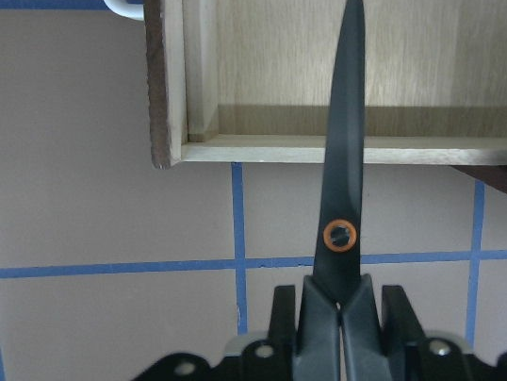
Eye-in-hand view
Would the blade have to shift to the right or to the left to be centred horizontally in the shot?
Left
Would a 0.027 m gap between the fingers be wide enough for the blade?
Yes
